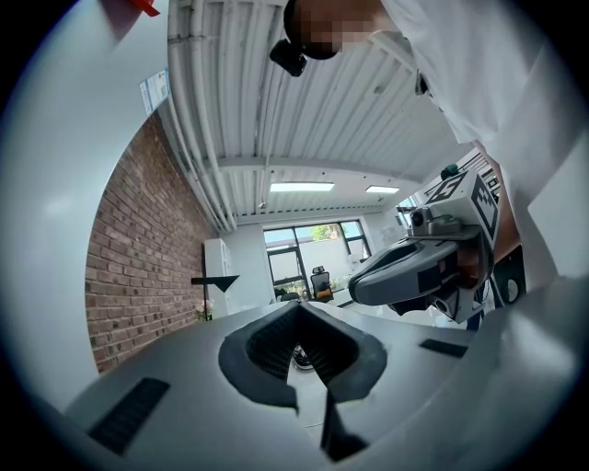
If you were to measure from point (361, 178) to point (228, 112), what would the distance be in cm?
298.0

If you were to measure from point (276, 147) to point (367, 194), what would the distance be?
128.50 inches

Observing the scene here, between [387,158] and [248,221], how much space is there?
12.035 feet

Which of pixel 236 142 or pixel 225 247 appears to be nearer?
pixel 236 142

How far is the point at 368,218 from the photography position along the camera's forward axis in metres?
4.781

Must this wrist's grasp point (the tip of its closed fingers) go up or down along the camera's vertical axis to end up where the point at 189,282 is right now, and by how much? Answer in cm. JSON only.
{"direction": "down", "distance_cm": 51.8}

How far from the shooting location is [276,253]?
380.1cm

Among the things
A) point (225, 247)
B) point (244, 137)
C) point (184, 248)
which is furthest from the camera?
point (225, 247)

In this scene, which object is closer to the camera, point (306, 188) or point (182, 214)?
point (182, 214)

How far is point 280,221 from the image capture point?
12.640 feet

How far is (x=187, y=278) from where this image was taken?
1.297 m

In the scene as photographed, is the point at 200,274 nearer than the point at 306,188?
Yes

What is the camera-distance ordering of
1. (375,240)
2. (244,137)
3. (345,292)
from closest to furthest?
(244,137) → (345,292) → (375,240)

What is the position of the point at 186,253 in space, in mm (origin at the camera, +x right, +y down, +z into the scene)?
(-1271, 235, 1376)

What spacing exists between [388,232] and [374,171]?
2652mm

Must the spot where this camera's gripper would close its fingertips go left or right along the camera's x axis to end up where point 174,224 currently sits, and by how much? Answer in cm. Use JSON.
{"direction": "left", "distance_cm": 124.3}

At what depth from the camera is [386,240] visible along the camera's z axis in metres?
4.165

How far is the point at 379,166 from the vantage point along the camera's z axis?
269.6 centimetres

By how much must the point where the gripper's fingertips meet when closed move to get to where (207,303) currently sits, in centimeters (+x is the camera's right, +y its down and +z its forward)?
(-68.5, 48.8, 79.6)

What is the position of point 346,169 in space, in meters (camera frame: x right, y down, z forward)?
(0.947, -1.177, 2.346)

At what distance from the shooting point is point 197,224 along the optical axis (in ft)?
6.087

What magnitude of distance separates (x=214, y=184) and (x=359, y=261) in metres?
3.952

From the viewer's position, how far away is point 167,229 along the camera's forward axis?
1028 millimetres

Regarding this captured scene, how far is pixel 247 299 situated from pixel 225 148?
3011mm

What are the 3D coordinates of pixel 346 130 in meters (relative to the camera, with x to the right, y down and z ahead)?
(0.784, -1.580, 1.764)

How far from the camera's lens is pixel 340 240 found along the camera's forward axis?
14.648ft

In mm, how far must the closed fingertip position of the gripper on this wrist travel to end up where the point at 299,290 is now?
3785
